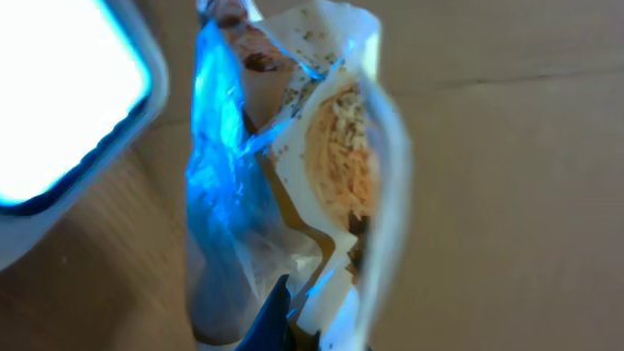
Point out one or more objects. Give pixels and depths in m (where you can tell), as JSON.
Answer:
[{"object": "packet", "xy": [333, 147]}, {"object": "white scanner", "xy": [38, 93], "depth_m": 0.119}]

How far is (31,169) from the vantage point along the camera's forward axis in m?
0.121

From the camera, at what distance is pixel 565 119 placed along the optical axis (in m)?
0.224

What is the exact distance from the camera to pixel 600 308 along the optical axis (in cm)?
33.8

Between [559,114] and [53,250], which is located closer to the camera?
[53,250]

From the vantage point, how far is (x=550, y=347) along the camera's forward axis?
394 mm

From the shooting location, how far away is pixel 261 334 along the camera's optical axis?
0.207 feet

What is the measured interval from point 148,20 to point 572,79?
0.262 meters

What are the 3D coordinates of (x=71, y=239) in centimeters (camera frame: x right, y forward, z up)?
(-14.5, 20.5, -3.9)

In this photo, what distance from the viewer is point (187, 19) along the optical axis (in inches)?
8.40

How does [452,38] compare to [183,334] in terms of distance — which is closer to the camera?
[452,38]

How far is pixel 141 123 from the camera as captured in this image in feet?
0.514

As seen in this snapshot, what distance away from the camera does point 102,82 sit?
0.138 m

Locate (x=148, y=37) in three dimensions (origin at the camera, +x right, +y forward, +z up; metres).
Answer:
(-0.074, 0.153, 0.063)

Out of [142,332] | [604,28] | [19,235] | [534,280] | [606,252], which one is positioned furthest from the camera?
[534,280]

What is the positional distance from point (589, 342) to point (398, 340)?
0.196m

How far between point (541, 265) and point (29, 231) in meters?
0.365

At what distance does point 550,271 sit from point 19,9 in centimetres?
39.7
